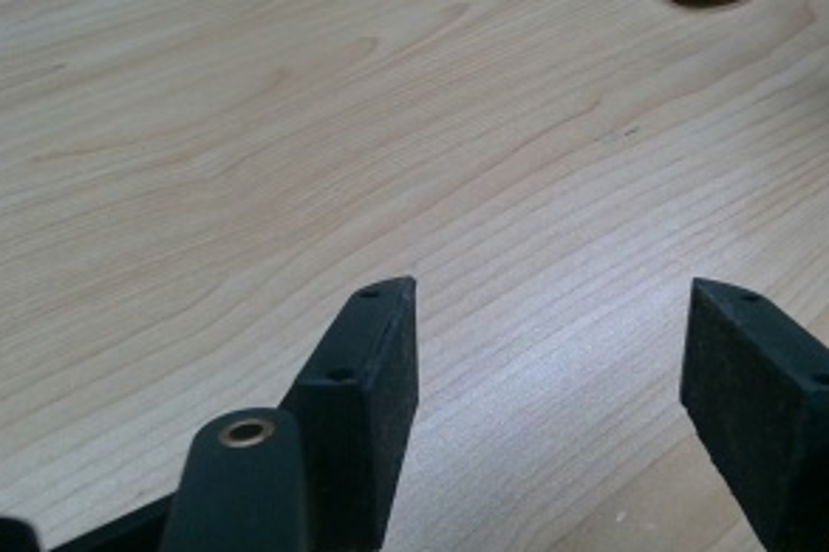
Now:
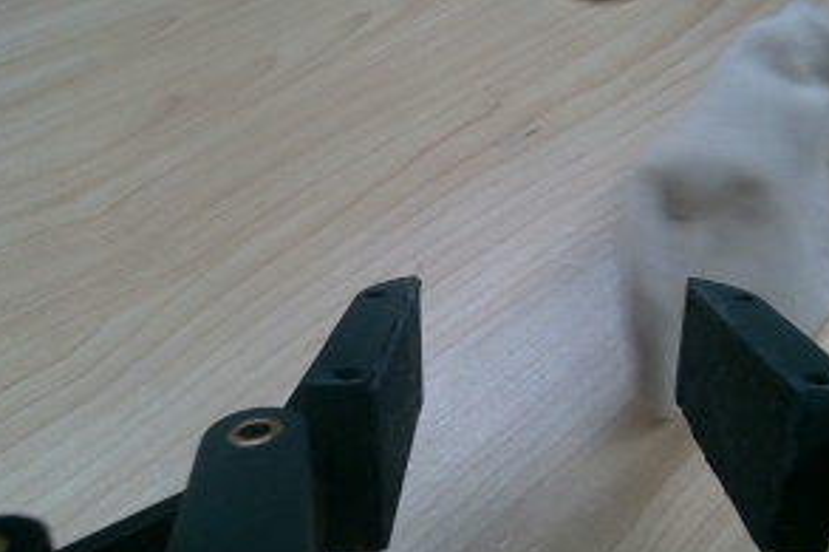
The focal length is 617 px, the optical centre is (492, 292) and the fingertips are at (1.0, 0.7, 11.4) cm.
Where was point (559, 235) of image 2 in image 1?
[664, 231]
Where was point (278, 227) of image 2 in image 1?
[389, 202]
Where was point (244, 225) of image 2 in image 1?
[356, 196]
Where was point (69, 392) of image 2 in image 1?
[194, 342]
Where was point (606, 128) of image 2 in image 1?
[705, 133]
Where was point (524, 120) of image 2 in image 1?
[624, 119]
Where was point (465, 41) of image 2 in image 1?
[563, 37]
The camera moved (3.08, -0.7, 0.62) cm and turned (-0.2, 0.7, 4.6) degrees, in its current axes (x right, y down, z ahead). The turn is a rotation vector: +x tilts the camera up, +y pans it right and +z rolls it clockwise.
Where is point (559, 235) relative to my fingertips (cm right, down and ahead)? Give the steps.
Match in image 1: (664, 231)
Lens distortion: small
Corrected for the turn = (664, 231) rotated by (0.2, -0.7, -4.6) degrees = (650, 216)
Parallax in x = 650 − 559 = 91 px
Pixels from centre = 650 − 492 = 158 px
Depth = (focal length × move right − pixels from centre × move ahead) ÷ parallax = (617 × 3.08 − 158 × 0.62) ÷ 91 = (1900.36 − 97.96) ÷ 91 = 1802.4 ÷ 91 = 19.8 cm
Right of the camera = (x − centre x) × depth ÷ focal length = (559 − 492) × 19.8 ÷ 617 = 2.2 cm
Down from the camera = (y − centre y) × depth ÷ focal length = (235 − 292) × 19.8 ÷ 617 = -1.8 cm
Offset = (right, down, depth) − fingertips = (2.2, -1.8, 19.8) − (1.0, 0.7, 11.4) = (1.2, -2.5, 8.4) cm
Is that point where the fingertips would close? no
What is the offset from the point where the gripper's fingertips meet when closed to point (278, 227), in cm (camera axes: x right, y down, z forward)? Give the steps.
Match in image 1: (389, 202)
Lens distortion: small
Corrected for the turn = (389, 202) rotated by (0.2, -0.7, -4.6) degrees = (374, 208)
Parallax in x = 374 − 278 = 96 px
Pixels from centre = 374 − 492 = -118 px
Depth = (focal length × move right − pixels from centre × move ahead) ÷ parallax = (617 × 3.08 − (-118) × 0.62) ÷ 96 = (1900.36 − (-73.16)) ÷ 96 = 1973.52 ÷ 96 = 20.6 cm
Right of the camera = (x − centre x) × depth ÷ focal length = (278 − 492) × 20.6 ÷ 617 = -7.1 cm
Down from the camera = (y − centre y) × depth ÷ focal length = (227 − 292) × 20.6 ÷ 617 = -2.2 cm
Offset = (right, down, depth) − fingertips = (-7.1, -2.2, 20.6) − (1.0, 0.7, 11.4) = (-8.1, -2.9, 9.2) cm
Is that point where the fingertips would close? no
